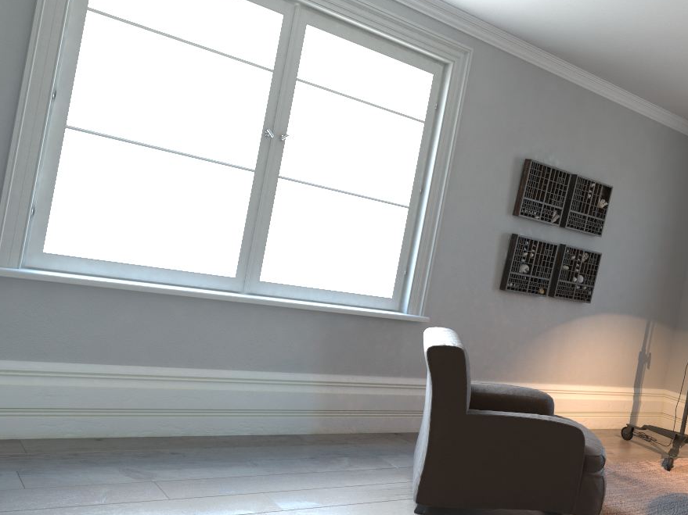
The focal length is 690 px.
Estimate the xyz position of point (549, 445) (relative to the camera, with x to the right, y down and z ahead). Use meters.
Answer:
(0.92, 0.83, 3.08)

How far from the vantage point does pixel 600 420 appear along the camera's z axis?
19.1 feet

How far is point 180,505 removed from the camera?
2.82 m

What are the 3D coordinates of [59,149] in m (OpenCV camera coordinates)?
(-1.32, -0.50, 3.24)

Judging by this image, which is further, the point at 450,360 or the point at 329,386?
the point at 329,386

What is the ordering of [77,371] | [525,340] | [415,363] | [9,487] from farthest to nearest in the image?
[525,340] > [415,363] > [77,371] > [9,487]

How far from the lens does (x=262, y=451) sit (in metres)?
3.67

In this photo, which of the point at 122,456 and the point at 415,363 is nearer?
the point at 122,456

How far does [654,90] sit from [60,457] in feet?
15.6

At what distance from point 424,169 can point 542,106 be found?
115cm

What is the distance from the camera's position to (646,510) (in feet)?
12.4

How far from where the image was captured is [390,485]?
11.5 feet

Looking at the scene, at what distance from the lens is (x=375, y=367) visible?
4.42 m

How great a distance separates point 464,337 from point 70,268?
267 cm

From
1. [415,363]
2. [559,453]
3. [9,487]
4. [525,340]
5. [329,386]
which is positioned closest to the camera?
[9,487]

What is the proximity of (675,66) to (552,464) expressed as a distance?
3.01 m

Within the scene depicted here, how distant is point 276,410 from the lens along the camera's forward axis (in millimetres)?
3999

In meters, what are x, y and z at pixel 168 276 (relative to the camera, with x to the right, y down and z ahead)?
(-0.91, 0.10, 3.62)

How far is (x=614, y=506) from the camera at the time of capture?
12.3 ft

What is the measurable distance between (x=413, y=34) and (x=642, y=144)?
2.60 m

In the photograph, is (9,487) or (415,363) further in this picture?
(415,363)

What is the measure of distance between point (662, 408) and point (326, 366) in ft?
12.4

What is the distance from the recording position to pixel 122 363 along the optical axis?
350 centimetres
